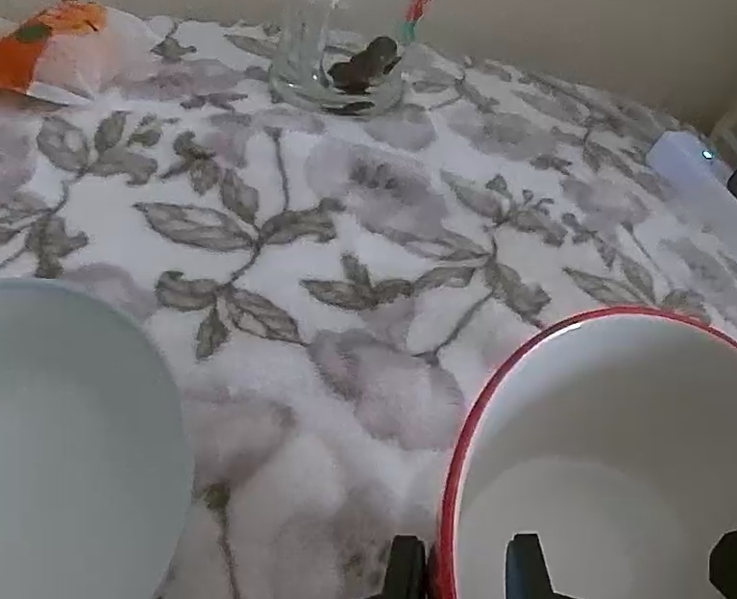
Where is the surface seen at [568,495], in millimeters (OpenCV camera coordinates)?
(56, 55, 153)

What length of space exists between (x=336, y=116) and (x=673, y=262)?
0.723ft

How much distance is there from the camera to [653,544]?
0.146 metres

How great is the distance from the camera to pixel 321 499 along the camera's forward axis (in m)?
0.186

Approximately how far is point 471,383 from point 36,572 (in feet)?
0.565

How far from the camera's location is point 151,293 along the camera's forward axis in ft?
0.746

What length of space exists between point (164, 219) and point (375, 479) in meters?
0.150

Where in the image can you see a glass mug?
[361, 20]

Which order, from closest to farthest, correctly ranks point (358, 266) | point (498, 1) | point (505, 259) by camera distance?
point (358, 266) < point (505, 259) < point (498, 1)

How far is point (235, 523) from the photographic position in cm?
17.4

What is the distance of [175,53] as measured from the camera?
0.361 m

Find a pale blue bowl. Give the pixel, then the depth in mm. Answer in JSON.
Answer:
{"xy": [1, 482], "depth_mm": 149}

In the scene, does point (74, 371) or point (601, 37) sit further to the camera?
point (601, 37)

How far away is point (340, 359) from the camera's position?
0.225m

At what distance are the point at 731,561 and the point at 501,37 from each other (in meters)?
0.462

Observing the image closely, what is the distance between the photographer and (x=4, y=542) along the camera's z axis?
0.140 metres

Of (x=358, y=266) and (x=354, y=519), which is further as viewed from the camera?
(x=358, y=266)

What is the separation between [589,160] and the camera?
0.384m

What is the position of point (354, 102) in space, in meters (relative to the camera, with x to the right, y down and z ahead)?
(-0.011, -0.119, 0.343)

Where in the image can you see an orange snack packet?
[1, 54]
